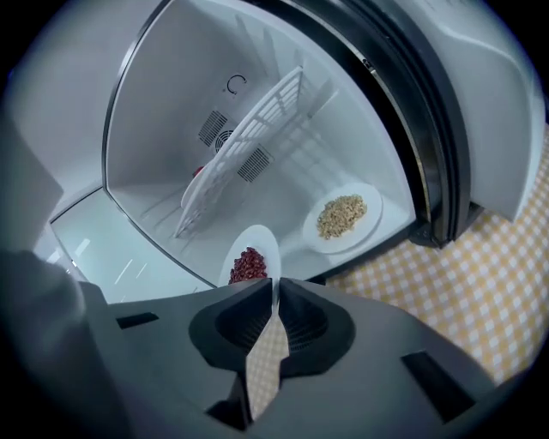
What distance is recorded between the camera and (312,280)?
20.5cm

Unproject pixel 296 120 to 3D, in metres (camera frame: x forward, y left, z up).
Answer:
(0.250, -0.048, 0.215)

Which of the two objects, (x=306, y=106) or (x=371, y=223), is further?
(x=306, y=106)

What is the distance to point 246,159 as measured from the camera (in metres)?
0.313

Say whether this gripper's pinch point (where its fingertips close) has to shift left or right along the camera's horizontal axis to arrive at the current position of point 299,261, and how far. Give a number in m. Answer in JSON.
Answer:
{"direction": "right", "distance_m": 0.054}

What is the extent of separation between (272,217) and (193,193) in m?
0.247

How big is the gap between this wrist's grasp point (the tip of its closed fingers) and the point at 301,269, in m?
0.133

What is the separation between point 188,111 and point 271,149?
0.738ft

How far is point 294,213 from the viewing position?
1.229 ft

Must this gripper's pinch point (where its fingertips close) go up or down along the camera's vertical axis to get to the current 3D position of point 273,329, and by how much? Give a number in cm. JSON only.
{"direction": "down", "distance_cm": 19.9}

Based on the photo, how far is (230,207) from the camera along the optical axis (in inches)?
15.62

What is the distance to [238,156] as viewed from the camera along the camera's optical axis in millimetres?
219

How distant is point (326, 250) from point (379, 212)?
98 millimetres

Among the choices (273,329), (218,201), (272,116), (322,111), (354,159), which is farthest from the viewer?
(218,201)

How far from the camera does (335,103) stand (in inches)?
4.17

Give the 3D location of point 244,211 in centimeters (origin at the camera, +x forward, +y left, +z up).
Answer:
(39.7, 9.7, 1.6)

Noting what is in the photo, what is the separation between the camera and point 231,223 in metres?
0.399

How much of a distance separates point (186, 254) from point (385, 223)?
0.370m

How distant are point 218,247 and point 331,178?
13.52 inches

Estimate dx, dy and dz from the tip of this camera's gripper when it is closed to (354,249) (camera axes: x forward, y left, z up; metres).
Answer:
(0.059, -0.120, 0.005)

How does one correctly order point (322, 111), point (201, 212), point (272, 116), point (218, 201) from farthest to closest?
point (218, 201) → point (201, 212) → point (272, 116) → point (322, 111)

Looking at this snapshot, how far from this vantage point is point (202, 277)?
250mm

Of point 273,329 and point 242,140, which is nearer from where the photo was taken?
point 242,140

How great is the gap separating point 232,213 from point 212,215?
64 millimetres

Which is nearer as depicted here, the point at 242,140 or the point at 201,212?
the point at 242,140

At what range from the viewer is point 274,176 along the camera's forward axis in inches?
12.93

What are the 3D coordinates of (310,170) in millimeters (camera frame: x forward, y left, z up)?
(306, -89, 115)
